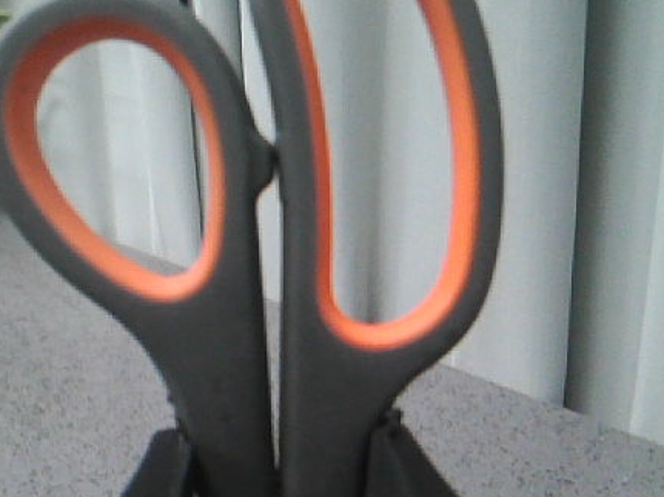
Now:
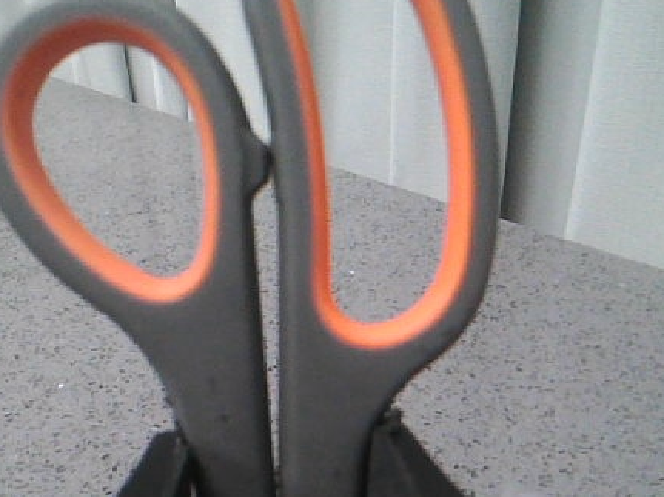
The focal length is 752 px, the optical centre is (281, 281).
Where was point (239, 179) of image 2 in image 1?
moved
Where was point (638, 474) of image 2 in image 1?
out of view
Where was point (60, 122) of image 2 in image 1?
hidden
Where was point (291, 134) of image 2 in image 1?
moved
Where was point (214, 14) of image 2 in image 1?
hidden
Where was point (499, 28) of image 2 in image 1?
[557, 231]
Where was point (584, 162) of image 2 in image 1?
[646, 359]
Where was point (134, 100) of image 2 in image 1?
hidden
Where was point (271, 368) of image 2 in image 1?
out of view
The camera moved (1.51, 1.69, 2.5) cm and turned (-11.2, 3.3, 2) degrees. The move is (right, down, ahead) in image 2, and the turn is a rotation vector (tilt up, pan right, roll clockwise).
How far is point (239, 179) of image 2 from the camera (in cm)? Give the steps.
Match in image 1: it moved, so can't triangulate
Depth by eye ≈ 9.5 cm
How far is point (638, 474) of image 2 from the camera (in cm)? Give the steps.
Match in image 1: out of view, so can't triangulate
Depth by eye ≈ 27.4 cm
